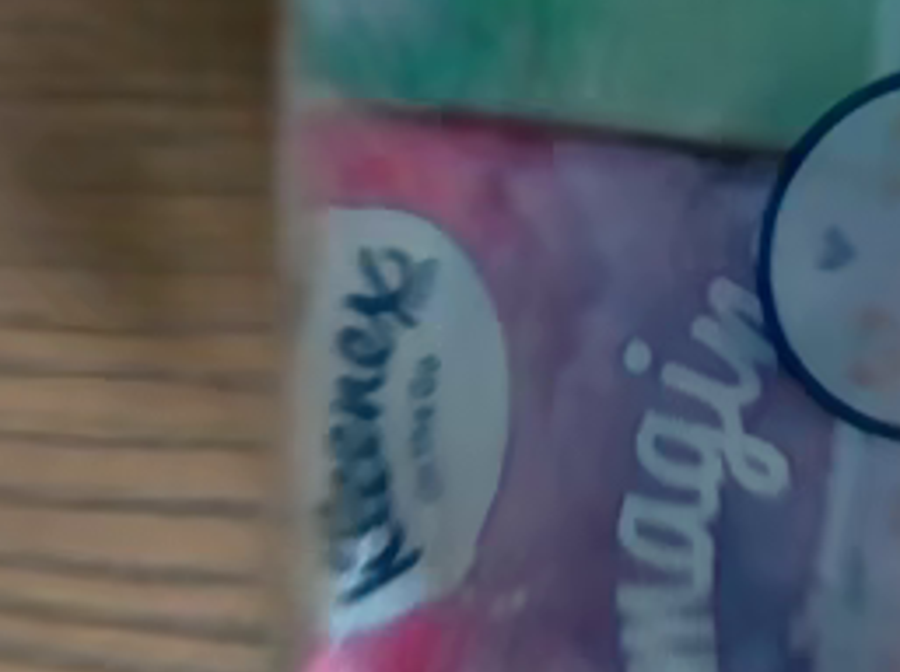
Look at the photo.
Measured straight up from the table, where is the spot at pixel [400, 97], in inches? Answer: 2.2
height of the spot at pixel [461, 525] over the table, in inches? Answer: 2.3
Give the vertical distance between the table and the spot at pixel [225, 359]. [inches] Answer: 0.0
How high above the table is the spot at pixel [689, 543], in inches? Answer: 2.4
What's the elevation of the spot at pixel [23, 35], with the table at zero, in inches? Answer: 0.0
